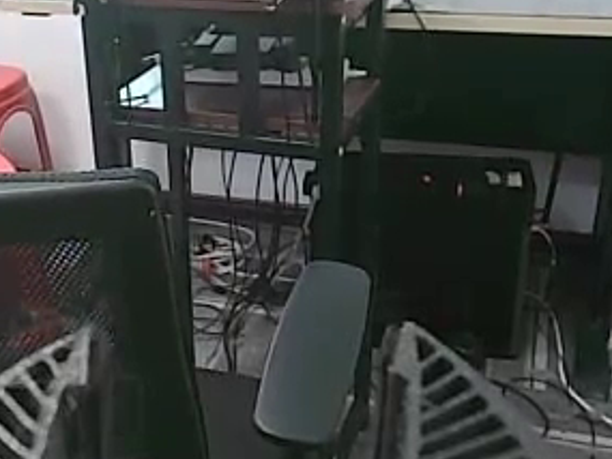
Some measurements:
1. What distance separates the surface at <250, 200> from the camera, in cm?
About 186.9cm
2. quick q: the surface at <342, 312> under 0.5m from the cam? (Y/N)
N
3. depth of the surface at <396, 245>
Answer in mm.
About 1730mm
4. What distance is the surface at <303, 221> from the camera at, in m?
About 1.746m
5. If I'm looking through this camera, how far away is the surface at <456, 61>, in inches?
About 65.4in
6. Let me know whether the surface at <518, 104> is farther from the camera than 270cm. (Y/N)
N
